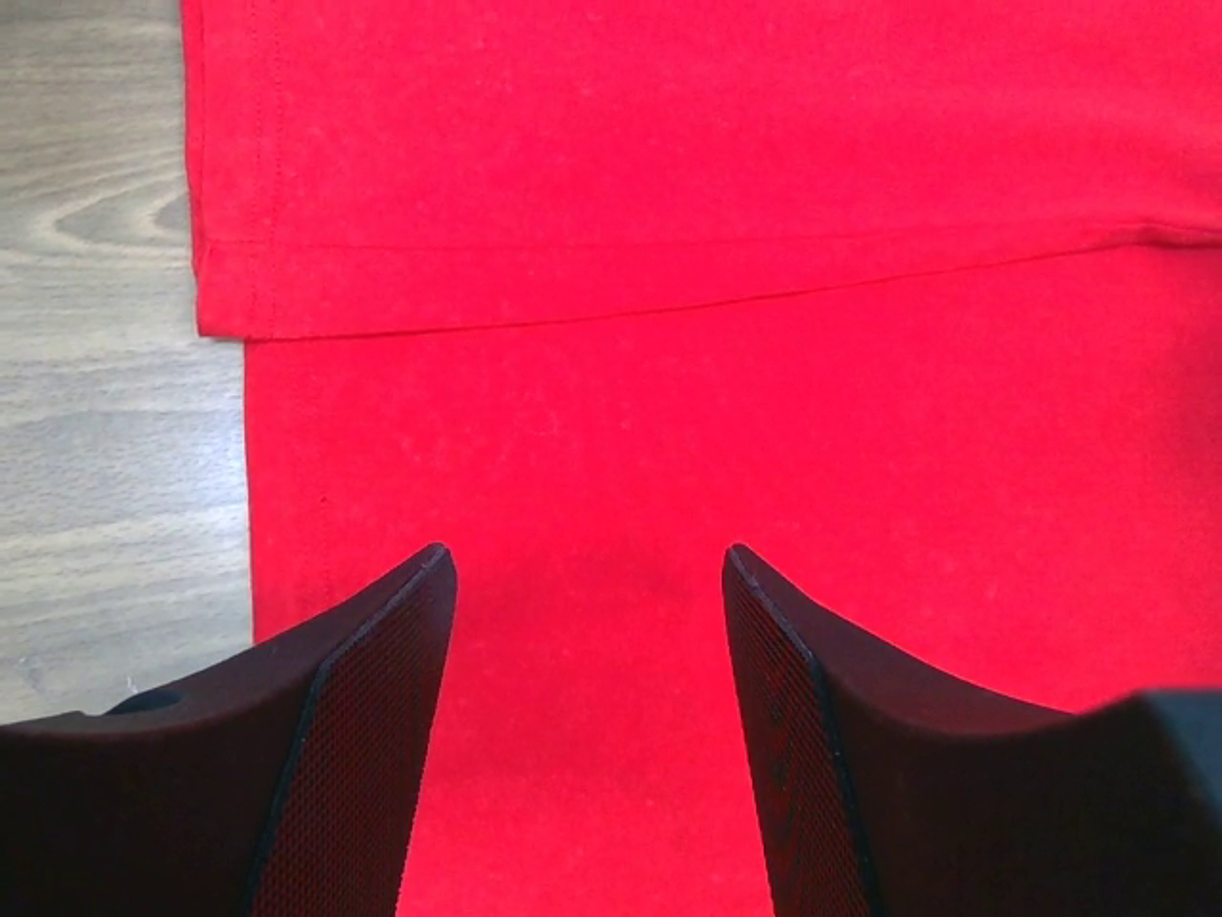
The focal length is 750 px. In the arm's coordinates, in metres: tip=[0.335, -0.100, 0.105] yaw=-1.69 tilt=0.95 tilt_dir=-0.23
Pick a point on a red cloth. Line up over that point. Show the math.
Red cloth: pixel (608, 291)
Where the gripper would land: (554, 546)
Error right in the picture ≈ 0.016 m
Error up in the picture ≈ 0.082 m
Picture right, in the arm's axes = (cos(yaw), sin(yaw)) = (cos(-1.69), sin(-1.69)) = (-0.119, -0.993)
Picture up, in the arm's axes = (-sin(yaw), cos(yaw)) = (0.993, -0.119)
Move = error right × picture right + error up × picture up = 0.016 × (-0.119, -0.993) + 0.082 × (0.993, -0.119) = (0.080, -0.026) m
Target = tip + move = (0.335, -0.100) + (0.080, -0.026) = (0.415, -0.126) m
Distance to move = √(0.080² + (-0.026)²) = 0.084 m
Lined up to begin with (within 0.02 m)? 0.084 ≥ 0.02, so no
